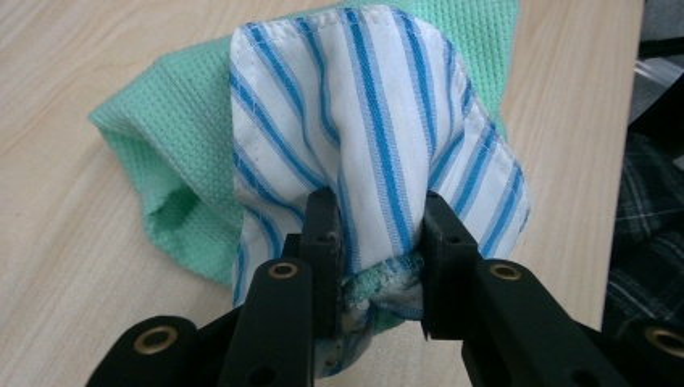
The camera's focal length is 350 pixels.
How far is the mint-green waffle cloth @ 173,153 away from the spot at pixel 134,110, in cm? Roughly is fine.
My estimate is 2 cm.
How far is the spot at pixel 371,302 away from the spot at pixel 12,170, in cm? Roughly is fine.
My estimate is 15 cm.
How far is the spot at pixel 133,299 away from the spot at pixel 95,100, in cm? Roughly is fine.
My estimate is 9 cm.
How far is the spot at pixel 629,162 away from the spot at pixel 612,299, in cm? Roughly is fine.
My estimate is 12 cm.
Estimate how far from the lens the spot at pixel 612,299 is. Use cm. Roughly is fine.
The camera is 23 cm from the spot at pixel 612,299.
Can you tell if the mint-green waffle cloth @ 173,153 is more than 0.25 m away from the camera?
Nope.
